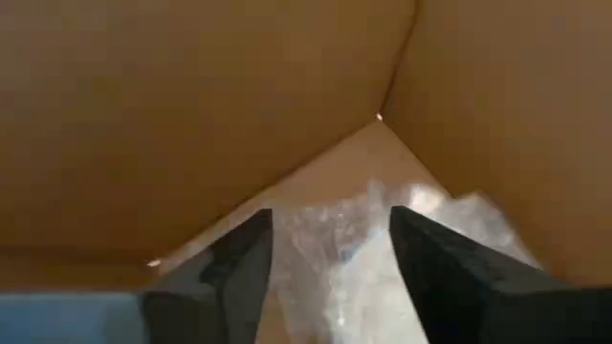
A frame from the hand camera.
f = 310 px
pixel (149,225) z distance from camera (centimetres) ... 21.0
pixel (490,121) distance from viewpoint (centimetres) ... 19.8
pixel (417,50) distance from viewpoint (centimetres) ... 22.0
depth of pixel (198,207) (centimetres) ... 23.3
which farther pixel (212,270) or pixel (532,16) ... pixel (532,16)
pixel (514,106) camera range (centimetres) ... 17.7
distance pixel (149,225) to pixel (514,106) (centimetres) ... 24.1
